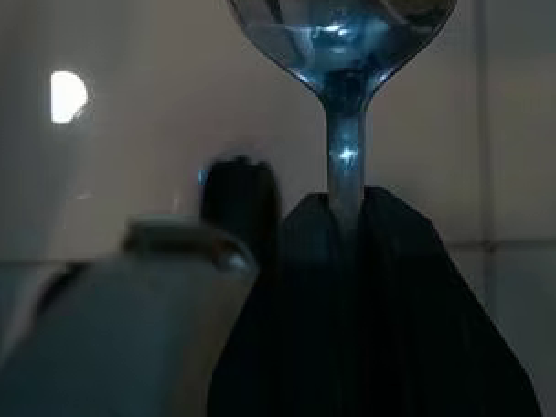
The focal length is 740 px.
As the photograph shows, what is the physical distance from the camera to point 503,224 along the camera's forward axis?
66.3 cm

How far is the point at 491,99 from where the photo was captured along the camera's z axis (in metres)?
0.65

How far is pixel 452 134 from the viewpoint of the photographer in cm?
64.9

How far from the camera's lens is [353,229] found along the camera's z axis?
0.11 meters

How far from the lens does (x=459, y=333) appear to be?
7.6 cm

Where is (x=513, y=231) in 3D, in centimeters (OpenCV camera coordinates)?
(20.9, 1.9, 66.4)

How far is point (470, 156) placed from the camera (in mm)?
653

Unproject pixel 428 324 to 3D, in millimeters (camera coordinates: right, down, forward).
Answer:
(15, 11, 76)

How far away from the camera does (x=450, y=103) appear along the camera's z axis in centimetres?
64.6

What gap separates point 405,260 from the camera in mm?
85

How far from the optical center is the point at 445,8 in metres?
0.12
